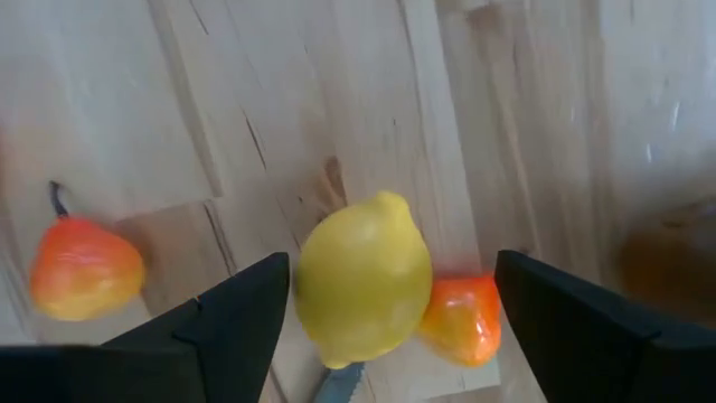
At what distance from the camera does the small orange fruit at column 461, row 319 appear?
12.0 centimeters
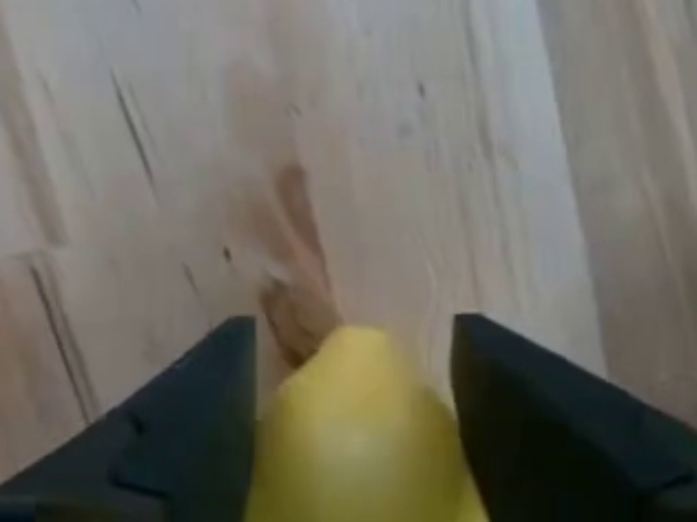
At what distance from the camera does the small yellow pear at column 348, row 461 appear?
9.7 centimeters
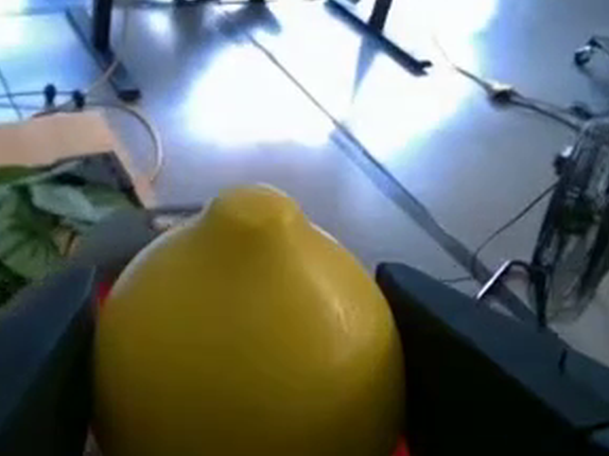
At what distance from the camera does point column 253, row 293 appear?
8.3 centimeters
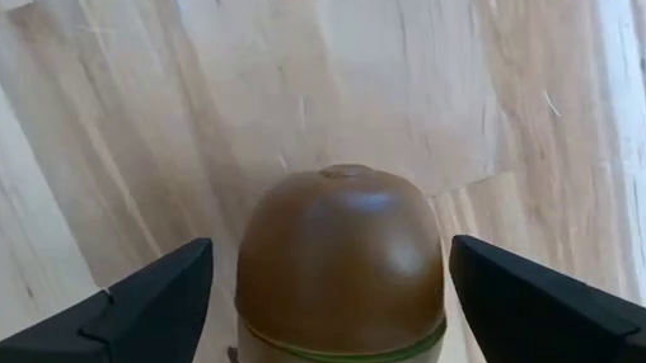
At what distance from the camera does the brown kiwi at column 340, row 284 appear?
8.6 centimeters
